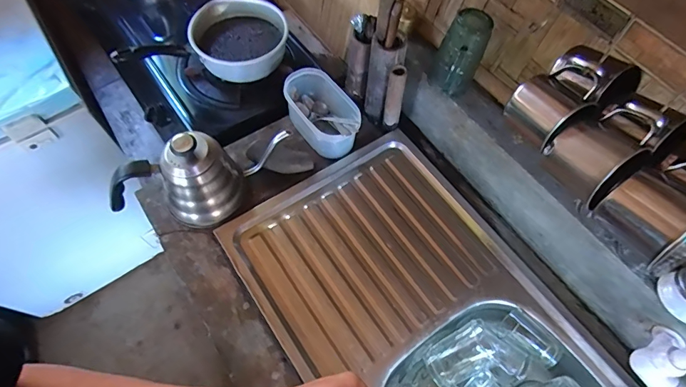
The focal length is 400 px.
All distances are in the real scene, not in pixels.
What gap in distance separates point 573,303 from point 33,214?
125.2 cm

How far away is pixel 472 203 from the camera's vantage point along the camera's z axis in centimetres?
73.7

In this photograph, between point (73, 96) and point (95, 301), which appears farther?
point (95, 301)

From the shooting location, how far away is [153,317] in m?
1.434

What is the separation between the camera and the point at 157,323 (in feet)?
4.666

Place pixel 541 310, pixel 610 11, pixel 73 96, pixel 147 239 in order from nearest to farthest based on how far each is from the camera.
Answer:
pixel 610 11
pixel 541 310
pixel 73 96
pixel 147 239

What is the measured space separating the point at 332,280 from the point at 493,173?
1.091ft

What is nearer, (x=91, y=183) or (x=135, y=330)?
(x=91, y=183)

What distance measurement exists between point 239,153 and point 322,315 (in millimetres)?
346

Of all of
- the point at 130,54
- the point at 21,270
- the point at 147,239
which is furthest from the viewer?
the point at 147,239

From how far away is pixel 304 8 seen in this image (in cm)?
102.4

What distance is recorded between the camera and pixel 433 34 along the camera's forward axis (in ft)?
2.441

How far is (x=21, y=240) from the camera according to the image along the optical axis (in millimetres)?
1087

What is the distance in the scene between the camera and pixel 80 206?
110.8 cm

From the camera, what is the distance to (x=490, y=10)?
0.652 metres

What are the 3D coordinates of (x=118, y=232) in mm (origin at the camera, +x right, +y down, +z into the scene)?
(-715, 124, 1273)

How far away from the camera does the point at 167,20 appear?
1060mm

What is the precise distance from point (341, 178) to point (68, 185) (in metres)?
0.764

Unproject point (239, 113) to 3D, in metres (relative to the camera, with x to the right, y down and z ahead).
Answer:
(-0.211, -0.163, 0.821)

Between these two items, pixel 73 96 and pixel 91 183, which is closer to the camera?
pixel 73 96

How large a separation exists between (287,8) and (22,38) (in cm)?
61.3

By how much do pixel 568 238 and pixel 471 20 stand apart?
369 millimetres

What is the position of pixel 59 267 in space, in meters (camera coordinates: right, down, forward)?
(-0.884, 0.230, 1.248)
